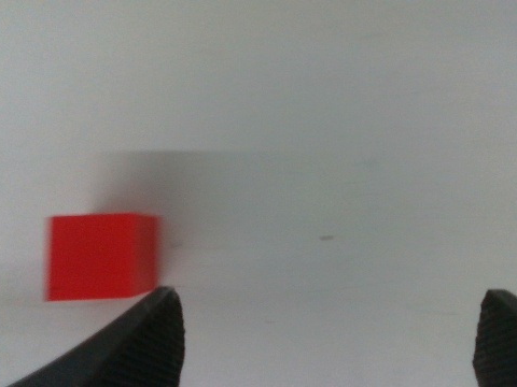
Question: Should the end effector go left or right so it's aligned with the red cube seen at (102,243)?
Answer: Left.

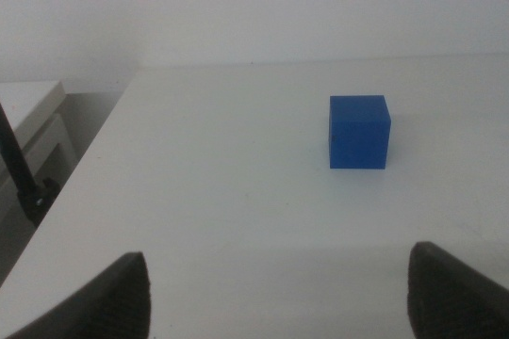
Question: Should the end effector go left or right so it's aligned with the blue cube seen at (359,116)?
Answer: Right.

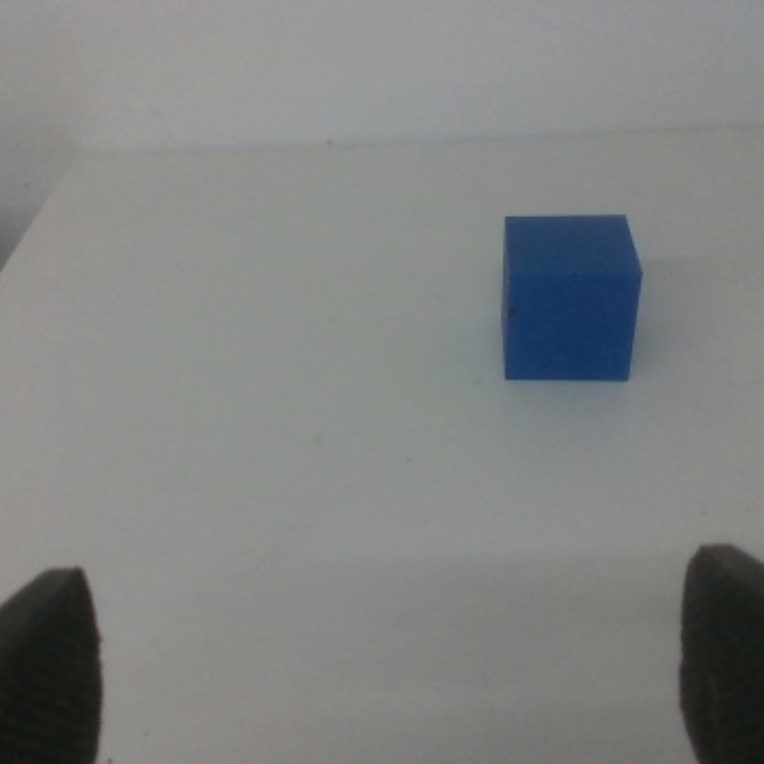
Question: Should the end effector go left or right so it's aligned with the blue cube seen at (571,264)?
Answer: Right.

